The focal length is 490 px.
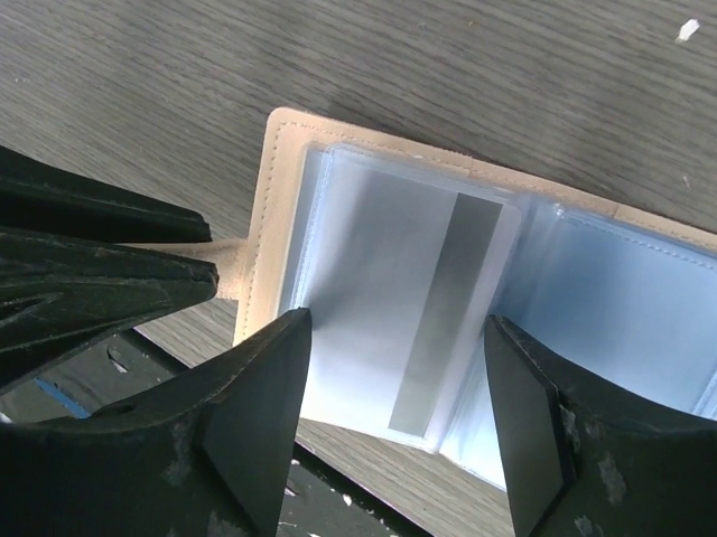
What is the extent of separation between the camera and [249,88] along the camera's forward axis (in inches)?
6.82

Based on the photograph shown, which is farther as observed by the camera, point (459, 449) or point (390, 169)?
point (459, 449)

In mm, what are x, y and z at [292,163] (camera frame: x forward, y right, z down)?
(142, -19, -30)

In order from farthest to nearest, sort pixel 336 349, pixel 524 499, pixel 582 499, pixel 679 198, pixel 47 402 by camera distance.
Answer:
1. pixel 47 402
2. pixel 336 349
3. pixel 679 198
4. pixel 524 499
5. pixel 582 499

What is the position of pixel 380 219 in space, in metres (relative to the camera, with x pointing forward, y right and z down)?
(0.140, 0.007, -0.014)

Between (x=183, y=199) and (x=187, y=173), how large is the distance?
1.1 cm

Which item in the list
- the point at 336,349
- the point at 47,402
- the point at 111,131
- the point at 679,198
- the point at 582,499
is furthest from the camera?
the point at 47,402

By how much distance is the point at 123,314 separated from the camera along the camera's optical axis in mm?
132

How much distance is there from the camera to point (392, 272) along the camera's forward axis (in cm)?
14.5

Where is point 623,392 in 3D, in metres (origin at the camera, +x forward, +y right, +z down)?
(0.082, 0.047, 0.022)

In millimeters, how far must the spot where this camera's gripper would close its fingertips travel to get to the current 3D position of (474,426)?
47

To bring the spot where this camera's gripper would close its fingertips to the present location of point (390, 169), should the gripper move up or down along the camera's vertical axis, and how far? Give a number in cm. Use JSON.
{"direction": "up", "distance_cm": 4.5}

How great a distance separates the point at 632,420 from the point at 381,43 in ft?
0.419

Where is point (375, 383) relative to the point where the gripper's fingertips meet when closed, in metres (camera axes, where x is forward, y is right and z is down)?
(0.012, -0.005, 0.021)

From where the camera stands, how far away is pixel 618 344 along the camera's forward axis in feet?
0.434

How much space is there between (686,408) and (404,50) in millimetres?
134

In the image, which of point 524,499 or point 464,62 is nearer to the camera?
point 524,499

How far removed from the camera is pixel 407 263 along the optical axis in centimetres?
14.3

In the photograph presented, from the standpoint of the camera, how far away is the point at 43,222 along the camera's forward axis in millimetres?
118

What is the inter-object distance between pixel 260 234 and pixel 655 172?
0.375ft

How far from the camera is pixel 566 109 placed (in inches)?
5.12

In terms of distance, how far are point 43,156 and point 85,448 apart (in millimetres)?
224

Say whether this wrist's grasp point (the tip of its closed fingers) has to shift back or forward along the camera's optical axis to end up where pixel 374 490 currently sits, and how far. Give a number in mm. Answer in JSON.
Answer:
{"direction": "forward", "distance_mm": 47}

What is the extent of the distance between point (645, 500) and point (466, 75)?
121 mm

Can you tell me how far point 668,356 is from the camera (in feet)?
0.420

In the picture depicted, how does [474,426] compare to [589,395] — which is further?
[474,426]

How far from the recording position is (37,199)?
0.369 feet
